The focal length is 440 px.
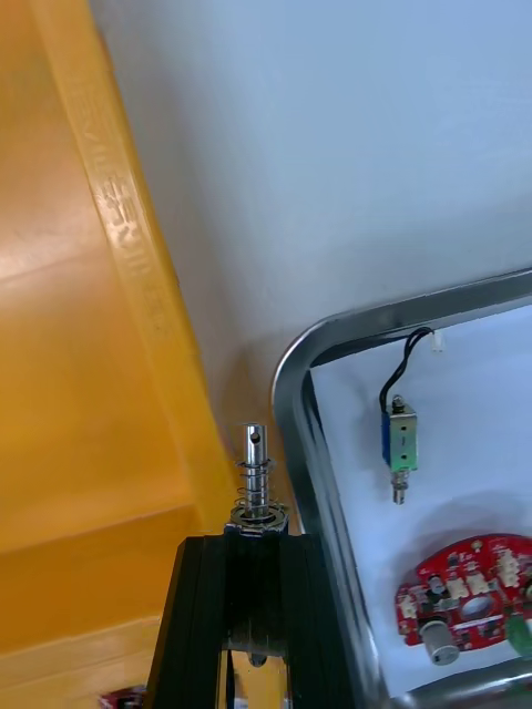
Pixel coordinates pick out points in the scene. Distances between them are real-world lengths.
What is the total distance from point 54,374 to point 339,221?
15.5 centimetres

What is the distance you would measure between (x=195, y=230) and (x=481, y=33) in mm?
153

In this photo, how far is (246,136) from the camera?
7.65 inches

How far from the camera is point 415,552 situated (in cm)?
23.8

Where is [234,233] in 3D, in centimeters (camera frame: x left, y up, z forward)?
(1.0, 5.1, 20.3)

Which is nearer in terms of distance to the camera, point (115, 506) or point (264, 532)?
point (264, 532)

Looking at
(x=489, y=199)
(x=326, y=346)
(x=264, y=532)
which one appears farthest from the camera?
(x=489, y=199)

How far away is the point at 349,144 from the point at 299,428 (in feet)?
0.426

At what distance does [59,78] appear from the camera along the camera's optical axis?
0.416 feet

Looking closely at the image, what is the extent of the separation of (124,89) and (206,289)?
3.71 inches

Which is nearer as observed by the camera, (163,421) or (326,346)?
(326,346)

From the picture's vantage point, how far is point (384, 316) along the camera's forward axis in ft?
0.596

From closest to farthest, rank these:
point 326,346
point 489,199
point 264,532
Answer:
point 264,532, point 326,346, point 489,199

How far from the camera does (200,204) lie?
0.200 m

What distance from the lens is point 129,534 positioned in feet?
0.722

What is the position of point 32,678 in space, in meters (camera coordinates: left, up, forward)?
(0.088, -0.132, 0.170)

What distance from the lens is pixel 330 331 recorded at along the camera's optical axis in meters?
0.182

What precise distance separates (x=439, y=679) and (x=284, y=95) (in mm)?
332

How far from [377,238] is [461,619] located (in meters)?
0.218

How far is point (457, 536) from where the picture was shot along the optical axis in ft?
0.779

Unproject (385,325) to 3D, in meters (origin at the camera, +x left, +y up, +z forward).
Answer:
(-0.054, 0.008, 0.182)

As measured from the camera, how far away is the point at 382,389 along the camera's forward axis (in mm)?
217

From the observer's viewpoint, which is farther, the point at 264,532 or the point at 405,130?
the point at 405,130
